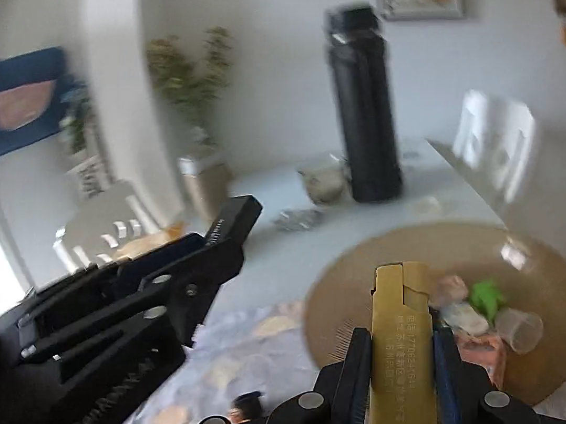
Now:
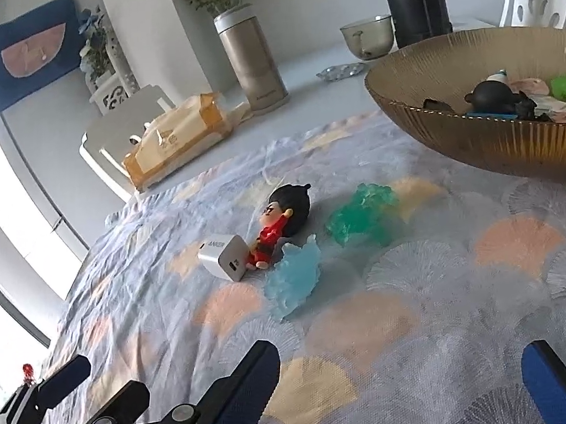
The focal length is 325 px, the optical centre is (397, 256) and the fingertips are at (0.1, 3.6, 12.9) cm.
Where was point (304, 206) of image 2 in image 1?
[259, 413]
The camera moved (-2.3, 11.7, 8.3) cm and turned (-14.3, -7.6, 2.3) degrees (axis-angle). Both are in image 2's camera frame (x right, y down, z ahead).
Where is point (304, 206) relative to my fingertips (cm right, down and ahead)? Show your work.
Same point in image 1: (259, 413)
Lens distortion: too large to triangulate
Depth by eye ≈ 22.0 cm
Right of the camera ≈ -6.5 cm
Down from the camera ≈ -3.5 cm
Offset = (right, down, depth) - fingertips = (-6.5, -3.5, 22.0) - (0.1, 3.6, 12.9) = (-6.6, -7.1, 9.1) cm
Between the fingers? no
